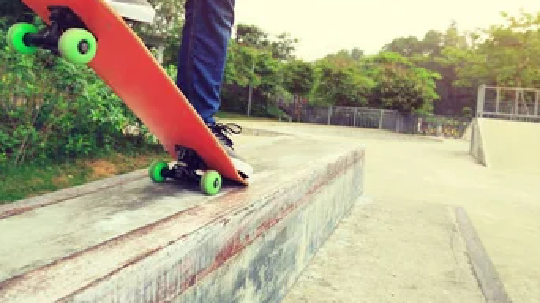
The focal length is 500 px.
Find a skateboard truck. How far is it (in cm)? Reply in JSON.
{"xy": [56, 37], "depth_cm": 92.1}
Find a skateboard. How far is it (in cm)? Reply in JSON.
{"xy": [97, 38], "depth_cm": 98.4}
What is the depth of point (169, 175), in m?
1.237
